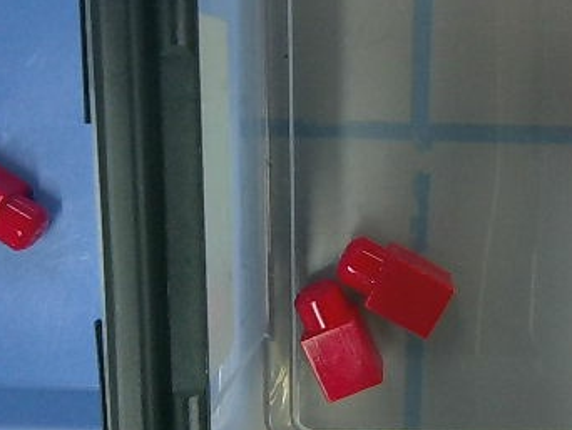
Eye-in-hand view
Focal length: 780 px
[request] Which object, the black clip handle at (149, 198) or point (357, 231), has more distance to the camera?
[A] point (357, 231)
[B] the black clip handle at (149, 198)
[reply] A
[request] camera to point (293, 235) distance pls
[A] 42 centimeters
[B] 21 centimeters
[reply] A
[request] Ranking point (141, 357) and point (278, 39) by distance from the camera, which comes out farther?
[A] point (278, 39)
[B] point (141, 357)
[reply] A
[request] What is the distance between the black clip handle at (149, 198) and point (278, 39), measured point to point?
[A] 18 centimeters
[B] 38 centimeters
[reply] A
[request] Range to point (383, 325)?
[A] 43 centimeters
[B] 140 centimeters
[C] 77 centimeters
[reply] A
